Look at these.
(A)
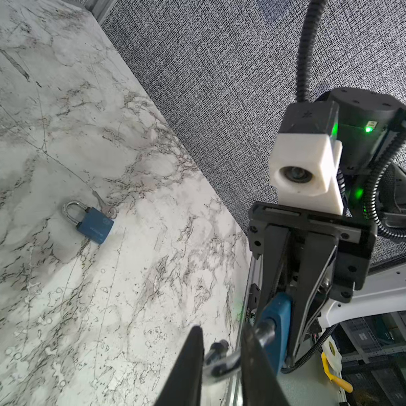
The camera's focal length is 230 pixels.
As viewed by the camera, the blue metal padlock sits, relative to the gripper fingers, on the left.
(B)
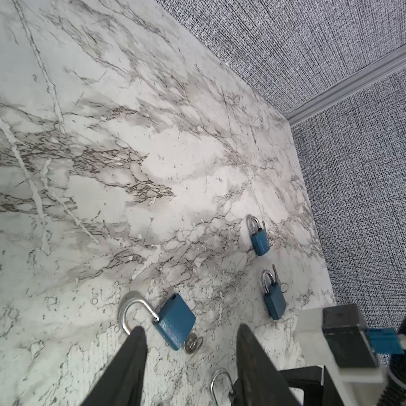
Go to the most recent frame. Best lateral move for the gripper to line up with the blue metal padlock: right.
